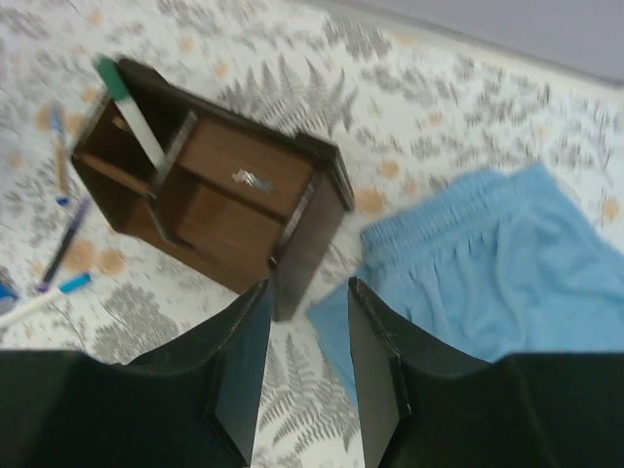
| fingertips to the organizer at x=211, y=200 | 0.184 meters |
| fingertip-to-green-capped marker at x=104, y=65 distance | 0.235 meters |
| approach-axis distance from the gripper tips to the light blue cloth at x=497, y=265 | 0.090 meters |
